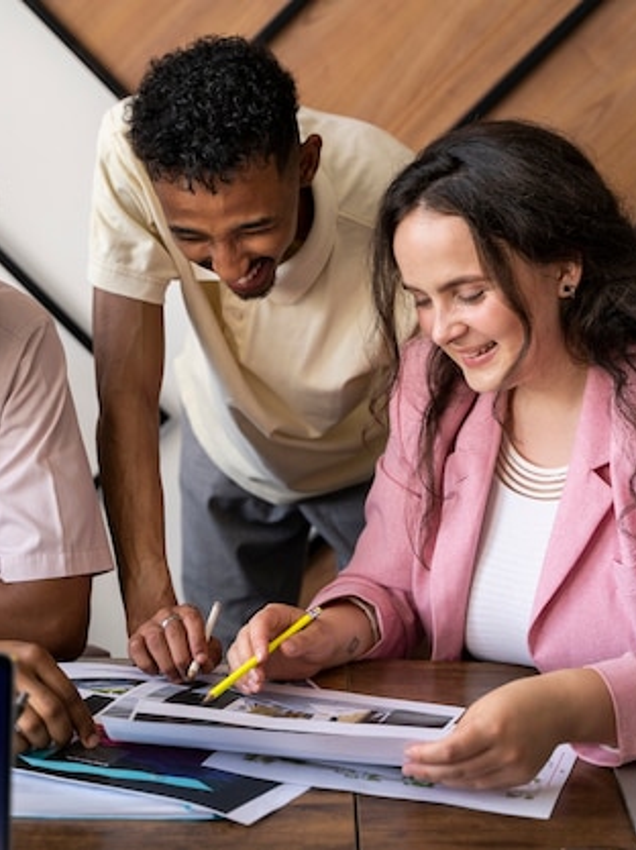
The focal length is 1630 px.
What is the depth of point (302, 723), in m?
1.472
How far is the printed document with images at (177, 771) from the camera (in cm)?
137.9
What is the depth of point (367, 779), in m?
1.399
